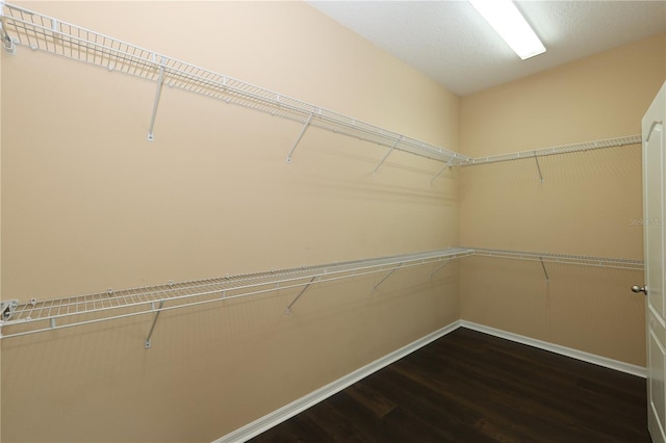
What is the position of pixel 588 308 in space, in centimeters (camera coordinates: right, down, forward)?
(218, 74, 242)

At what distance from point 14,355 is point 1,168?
0.65m

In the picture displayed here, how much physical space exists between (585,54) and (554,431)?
283 centimetres

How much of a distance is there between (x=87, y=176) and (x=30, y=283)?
43cm

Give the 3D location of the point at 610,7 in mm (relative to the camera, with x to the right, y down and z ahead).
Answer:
(1800, -1388, 1844)

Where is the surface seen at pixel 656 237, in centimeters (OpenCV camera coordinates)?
(156, 8, 137)

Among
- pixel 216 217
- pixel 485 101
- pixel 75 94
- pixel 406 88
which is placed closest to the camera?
pixel 75 94

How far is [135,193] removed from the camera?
122cm

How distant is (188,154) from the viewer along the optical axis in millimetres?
1362

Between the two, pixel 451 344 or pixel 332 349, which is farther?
pixel 451 344

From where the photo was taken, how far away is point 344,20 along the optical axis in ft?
6.49

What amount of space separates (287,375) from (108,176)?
1.42 metres

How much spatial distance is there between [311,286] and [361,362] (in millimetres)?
822

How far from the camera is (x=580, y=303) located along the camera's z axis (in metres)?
2.46

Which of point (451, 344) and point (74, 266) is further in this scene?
point (451, 344)

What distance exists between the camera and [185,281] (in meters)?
1.35

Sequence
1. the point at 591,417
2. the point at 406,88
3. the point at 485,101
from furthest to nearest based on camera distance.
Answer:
the point at 485,101, the point at 406,88, the point at 591,417

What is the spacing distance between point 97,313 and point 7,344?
9.6 inches

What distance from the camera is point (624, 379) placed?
7.00 ft

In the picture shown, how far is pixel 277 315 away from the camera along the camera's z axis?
169cm

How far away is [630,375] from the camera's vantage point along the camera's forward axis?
217 centimetres

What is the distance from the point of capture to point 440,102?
9.66 ft

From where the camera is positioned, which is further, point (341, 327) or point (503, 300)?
point (503, 300)
